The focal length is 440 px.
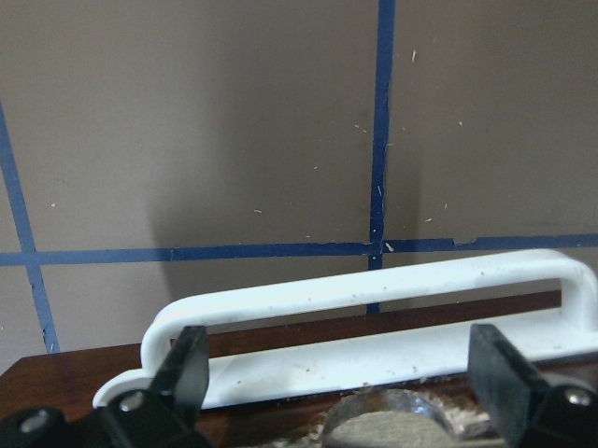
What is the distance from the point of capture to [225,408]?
0.169 m

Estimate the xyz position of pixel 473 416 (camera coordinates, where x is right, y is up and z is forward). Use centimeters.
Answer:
(5.6, -6.6, 14.7)

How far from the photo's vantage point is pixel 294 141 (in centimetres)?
28.0

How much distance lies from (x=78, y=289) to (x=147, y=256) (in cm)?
5.8

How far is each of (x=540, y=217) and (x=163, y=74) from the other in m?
0.267

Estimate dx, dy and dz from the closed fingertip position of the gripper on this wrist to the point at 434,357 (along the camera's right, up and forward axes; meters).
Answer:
(0.041, -0.017, 0.021)

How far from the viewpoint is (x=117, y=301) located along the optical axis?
31.5 centimetres

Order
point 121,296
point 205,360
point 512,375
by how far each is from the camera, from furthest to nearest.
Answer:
point 121,296, point 205,360, point 512,375

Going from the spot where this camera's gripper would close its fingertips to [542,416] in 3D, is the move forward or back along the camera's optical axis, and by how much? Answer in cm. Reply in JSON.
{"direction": "back", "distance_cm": 7.1}

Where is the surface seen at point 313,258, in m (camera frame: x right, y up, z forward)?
(0.005, -0.025, 0.308)

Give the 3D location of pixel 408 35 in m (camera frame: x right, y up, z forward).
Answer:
(0.061, 0.113, 0.261)

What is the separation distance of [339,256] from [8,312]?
9.58 inches

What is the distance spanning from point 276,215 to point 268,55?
0.333 ft

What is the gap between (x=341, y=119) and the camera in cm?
27.7

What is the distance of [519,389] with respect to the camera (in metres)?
0.108

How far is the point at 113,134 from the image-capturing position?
276mm

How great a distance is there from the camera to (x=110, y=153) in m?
0.280

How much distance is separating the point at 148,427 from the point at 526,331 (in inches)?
6.20

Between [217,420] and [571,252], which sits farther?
[571,252]

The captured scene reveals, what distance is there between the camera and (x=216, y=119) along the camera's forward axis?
0.902ft

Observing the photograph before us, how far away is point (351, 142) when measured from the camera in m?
0.282

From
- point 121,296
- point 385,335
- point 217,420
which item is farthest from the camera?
point 121,296

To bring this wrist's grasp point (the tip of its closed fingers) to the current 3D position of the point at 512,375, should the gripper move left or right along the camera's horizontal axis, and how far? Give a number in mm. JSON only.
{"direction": "right", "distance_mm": 41}

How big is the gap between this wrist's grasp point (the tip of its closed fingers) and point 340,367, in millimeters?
35

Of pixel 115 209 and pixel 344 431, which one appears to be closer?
pixel 344 431

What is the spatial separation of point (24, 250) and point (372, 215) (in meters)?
0.241

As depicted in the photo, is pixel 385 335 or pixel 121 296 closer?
pixel 385 335
